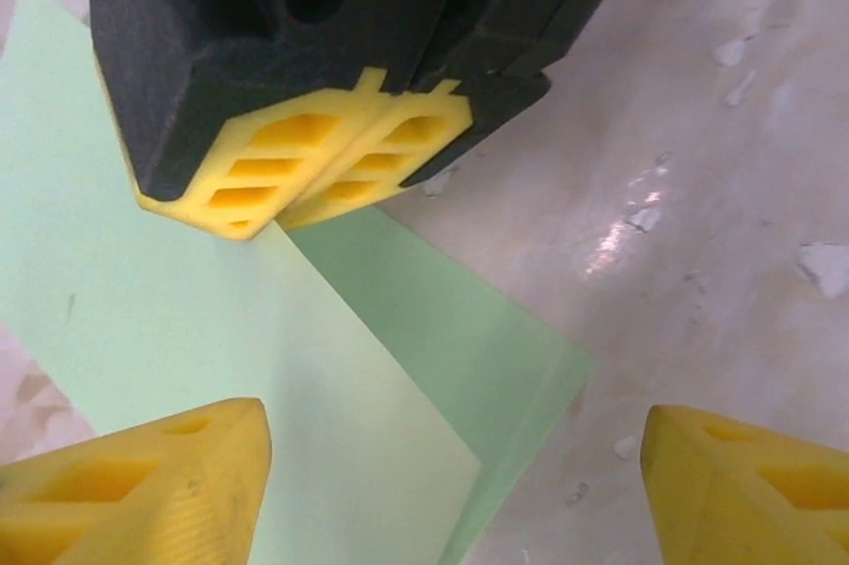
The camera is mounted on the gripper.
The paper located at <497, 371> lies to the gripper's right.
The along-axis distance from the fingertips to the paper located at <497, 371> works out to 4.4 centimeters.
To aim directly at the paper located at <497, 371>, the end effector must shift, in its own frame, down.
